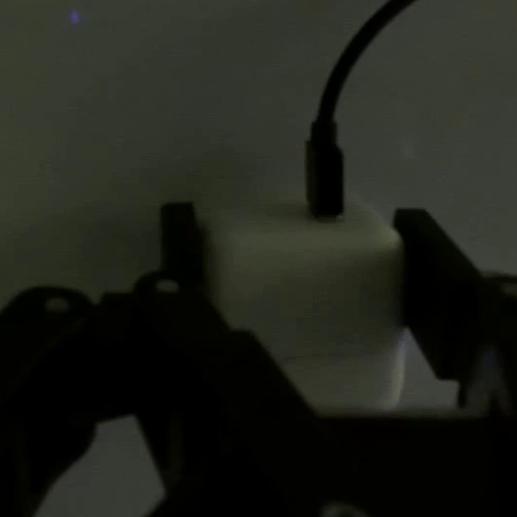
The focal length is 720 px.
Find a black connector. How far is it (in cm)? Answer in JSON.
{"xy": [325, 159], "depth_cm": 16.3}
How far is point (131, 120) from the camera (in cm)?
17.9
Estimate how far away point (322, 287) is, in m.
0.155
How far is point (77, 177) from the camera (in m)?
0.182
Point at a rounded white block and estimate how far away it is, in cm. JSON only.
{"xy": [303, 274], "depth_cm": 15.5}
